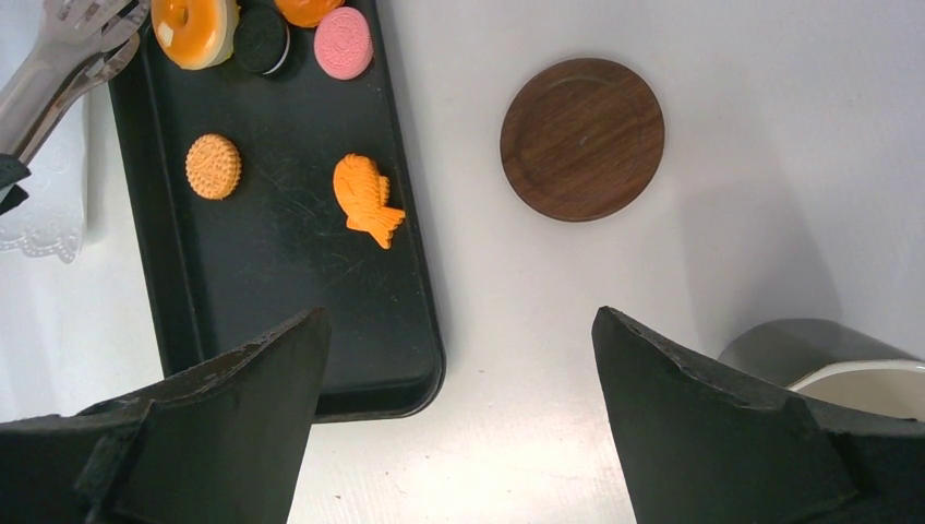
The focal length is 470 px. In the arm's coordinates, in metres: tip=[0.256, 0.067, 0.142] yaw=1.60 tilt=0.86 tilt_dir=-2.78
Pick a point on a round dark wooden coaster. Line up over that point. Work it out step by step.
Round dark wooden coaster: at (583, 131)
Spot straight below the gripper: (544, 271)
Gap right in the image ≈ 0.020 m
Gap up in the image ≈ 0.078 m
Image right, in the arm's axes = (cos(yaw), sin(yaw)) = (cos(1.60), sin(1.60)) = (-0.029, 1.000)
Image up, in the arm's axes = (-sin(yaw), cos(yaw)) = (-1.000, -0.029)
Move = gap right × image right + gap up × image up = 0.020 × (-0.029, 1.000) + 0.078 × (-1.000, -0.029) = (-0.079, 0.018) m
Goal = tip + move = (0.256, 0.067) + (-0.079, 0.018) = (0.177, 0.085) m
Length of the move = √((-0.079)² + 0.018²) = 0.081 m
Lined up before moving (within 0.02 m)? 0.081 ≥ 0.02, so no
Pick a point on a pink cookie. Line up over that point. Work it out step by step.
Pink cookie: at (341, 35)
Spot straight below the gripper: (544, 271)
Gap right in the image ≈ -0.134 m
Gap up in the image ≈ 0.148 m
Image right, in the arm's axes = (cos(yaw), sin(yaw)) = (cos(1.60), sin(1.60)) = (-0.029, 1.000)
Image up, in the arm's axes = (-sin(yaw), cos(yaw)) = (-1.000, -0.029)
Move = gap right × image right + gap up × image up = -0.134 × (-0.029, 1.000) + 0.148 × (-1.000, -0.029) = (-0.144, -0.138) m
Goal = tip + move = (0.256, 0.067) + (-0.144, -0.138) = (0.112, -0.071) m
Length of the move = √((-0.144)² + (-0.138)²) = 0.199 m
Lined up before moving (within 0.02 m)? 0.199 ≥ 0.02, so no
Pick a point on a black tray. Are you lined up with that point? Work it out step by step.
Black tray: at (252, 257)
Spot straight below the gripper: (544, 271)
Gap right in the image ≈ -0.221 m
Gap up in the image ≈ 0.000 m
Image right, in the arm's axes = (cos(yaw), sin(yaw)) = (cos(1.60), sin(1.60)) = (-0.029, 1.000)
Image up, in the arm's axes = (-sin(yaw), cos(yaw)) = (-1.000, -0.029)
Move = gap right × image right + gap up × image up = -0.221 × (-0.029, 1.000) + 0.000 × (-1.000, -0.029) = (0.006, -0.221) m
Goal = tip + move = (0.256, 0.067) + (0.006, -0.221) = (0.262, -0.154) m
Length of the move = √(0.006² + (-0.221)²) = 0.221 m
Lined up (within 0.02 m)? 0.221 ≥ 0.02, so no
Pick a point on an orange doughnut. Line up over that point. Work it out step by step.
Orange doughnut: at (194, 24)
Spot straight below the gripper: (544, 271)
Gap right in the image ≈ -0.240 m
Gap up in the image ≈ 0.162 m
Image right, in the arm's axes = (cos(yaw), sin(yaw)) = (cos(1.60), sin(1.60)) = (-0.029, 1.000)
Image up, in the arm's axes = (-sin(yaw), cos(yaw)) = (-1.000, -0.029)
Move = gap right × image right + gap up × image up = -0.240 × (-0.029, 1.000) + 0.162 × (-1.000, -0.029) = (-0.155, -0.245) m
Goal = tip + move = (0.256, 0.067) + (-0.155, -0.245) = (0.101, -0.178) m
Length of the move = √((-0.155)² + (-0.245)²) = 0.290 m
Lined up before moving (within 0.02 m)? 0.290 ≥ 0.02, so no
